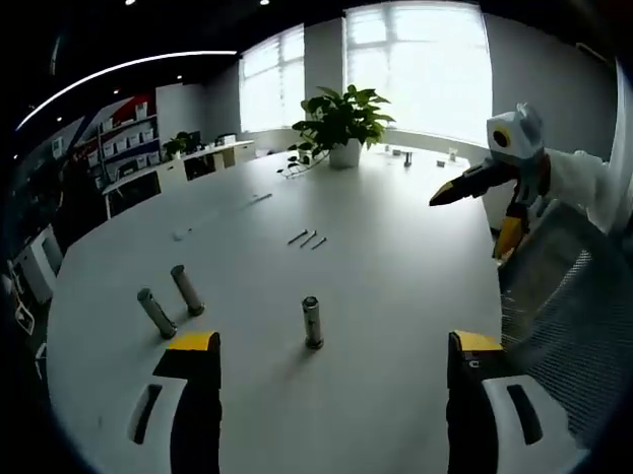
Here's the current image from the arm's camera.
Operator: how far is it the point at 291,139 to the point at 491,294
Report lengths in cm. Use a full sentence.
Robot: The direct distance between the point at 291,139 and the point at 491,294 works out to 342.9 cm.
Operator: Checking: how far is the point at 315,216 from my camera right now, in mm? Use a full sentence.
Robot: In camera coordinates, the point at 315,216 has a depth of 454 mm.
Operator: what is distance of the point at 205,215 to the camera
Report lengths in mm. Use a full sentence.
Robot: The point at 205,215 has a depth from the camera of 498 mm.
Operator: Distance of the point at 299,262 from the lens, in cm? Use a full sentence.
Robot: The point at 299,262 is at a depth of 31.9 cm.
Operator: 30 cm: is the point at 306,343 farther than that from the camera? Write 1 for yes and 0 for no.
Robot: 0
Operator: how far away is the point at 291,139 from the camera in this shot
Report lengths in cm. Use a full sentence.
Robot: Looking through the camera, the point at 291,139 is about 316.5 cm away.
